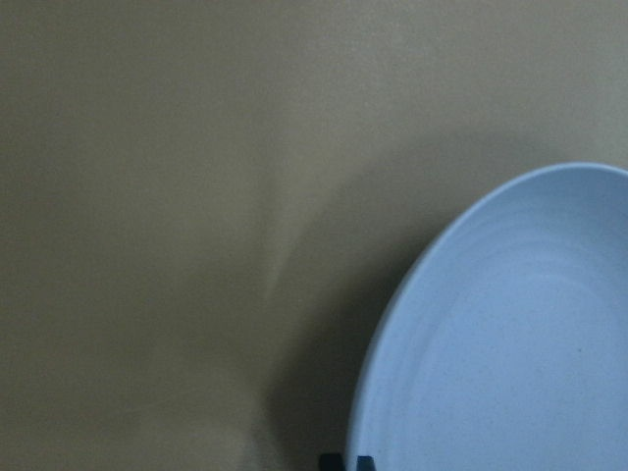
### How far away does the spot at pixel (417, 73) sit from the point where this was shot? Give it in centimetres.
Roughly 20 cm.

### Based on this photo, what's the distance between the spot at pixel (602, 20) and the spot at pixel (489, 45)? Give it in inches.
roughly 3 in

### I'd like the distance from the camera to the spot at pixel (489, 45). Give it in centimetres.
About 21 cm.

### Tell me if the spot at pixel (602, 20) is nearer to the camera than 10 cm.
no

